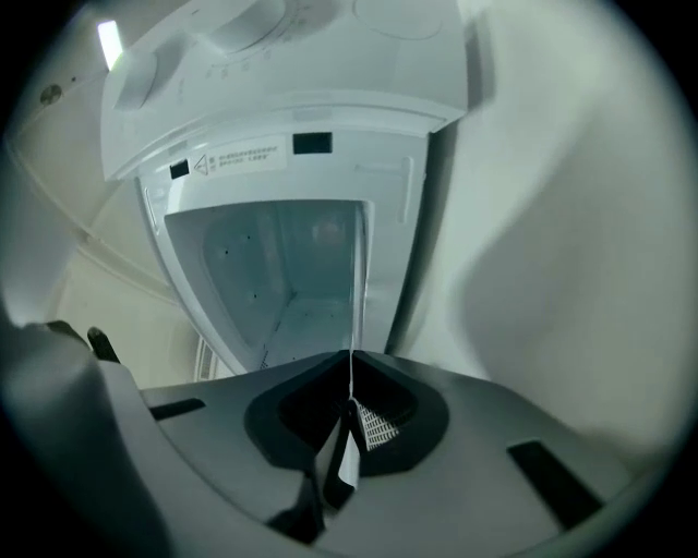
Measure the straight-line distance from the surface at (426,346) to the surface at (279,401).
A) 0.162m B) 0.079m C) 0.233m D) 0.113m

D) 0.113m

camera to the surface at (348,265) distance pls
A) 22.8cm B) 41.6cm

B) 41.6cm

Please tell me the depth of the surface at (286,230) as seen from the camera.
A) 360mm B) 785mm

A) 360mm

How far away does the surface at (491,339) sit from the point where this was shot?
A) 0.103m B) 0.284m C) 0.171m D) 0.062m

D) 0.062m

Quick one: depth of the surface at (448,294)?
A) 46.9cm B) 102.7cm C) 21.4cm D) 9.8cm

D) 9.8cm

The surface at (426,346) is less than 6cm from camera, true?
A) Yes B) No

B) No

